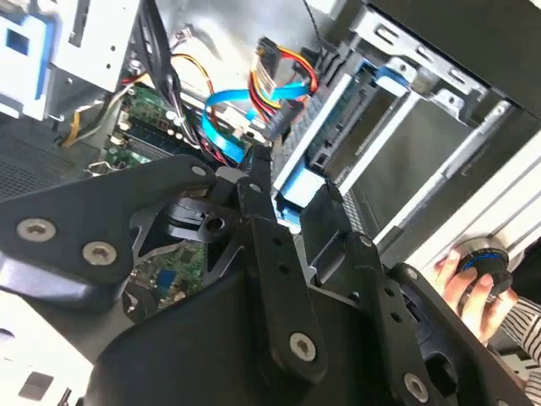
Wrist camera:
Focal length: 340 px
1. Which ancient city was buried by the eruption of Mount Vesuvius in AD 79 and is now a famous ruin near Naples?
Pompeii
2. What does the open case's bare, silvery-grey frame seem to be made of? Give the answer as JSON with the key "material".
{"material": "metal"}
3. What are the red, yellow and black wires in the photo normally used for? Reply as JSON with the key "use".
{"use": "carrying electrical power to parts"}
4. What is the depth value of the spot at pixel (146, 247)?
Around 9.7 cm.
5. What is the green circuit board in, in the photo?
The green circuit board is in the open computer case.
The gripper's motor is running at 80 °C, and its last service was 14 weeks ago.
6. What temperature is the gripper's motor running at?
80 °C
7. Estimate the camera's range to the black knob at pixel (483, 261).
Estimated at 42.5 cm.
